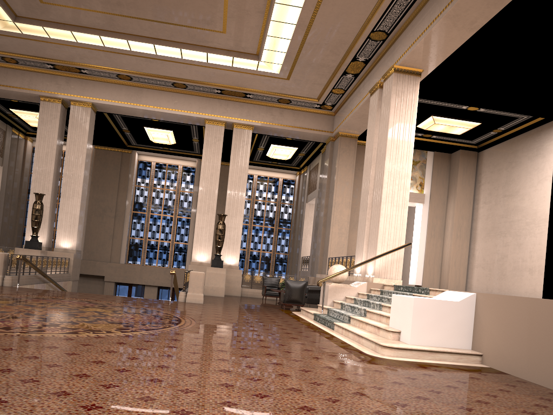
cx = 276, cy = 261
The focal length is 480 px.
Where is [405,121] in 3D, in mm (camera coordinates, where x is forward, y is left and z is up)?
(11794, -3193, 3476)

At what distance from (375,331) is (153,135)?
51.8ft

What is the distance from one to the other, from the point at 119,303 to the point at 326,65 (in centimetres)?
929

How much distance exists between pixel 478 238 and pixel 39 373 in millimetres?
16922

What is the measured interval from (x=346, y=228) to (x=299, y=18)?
25.2 feet

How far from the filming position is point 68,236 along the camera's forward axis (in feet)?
55.2

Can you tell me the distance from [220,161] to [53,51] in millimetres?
6345

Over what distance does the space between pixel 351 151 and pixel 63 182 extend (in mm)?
10392

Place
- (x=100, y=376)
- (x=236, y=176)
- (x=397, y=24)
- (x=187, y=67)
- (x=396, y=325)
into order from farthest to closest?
(x=236, y=176)
(x=187, y=67)
(x=397, y=24)
(x=396, y=325)
(x=100, y=376)

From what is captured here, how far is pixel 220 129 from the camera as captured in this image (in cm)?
1759

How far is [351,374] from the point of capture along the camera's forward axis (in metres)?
4.89

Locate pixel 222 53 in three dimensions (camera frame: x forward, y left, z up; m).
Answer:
(14.23, 1.61, 6.23)

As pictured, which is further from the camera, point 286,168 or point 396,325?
point 286,168

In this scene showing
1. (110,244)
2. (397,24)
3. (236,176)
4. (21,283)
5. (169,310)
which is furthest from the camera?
(110,244)

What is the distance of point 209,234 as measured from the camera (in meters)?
17.5

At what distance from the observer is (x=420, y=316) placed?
6.68m

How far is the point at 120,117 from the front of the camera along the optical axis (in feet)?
61.9

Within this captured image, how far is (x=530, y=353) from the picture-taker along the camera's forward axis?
219 inches

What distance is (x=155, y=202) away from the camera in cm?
2443

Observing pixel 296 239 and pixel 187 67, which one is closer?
pixel 187 67

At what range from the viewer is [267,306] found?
45.0 feet

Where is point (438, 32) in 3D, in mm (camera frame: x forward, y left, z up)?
(10040, -3413, 4839)

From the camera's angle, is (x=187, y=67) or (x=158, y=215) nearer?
(x=187, y=67)
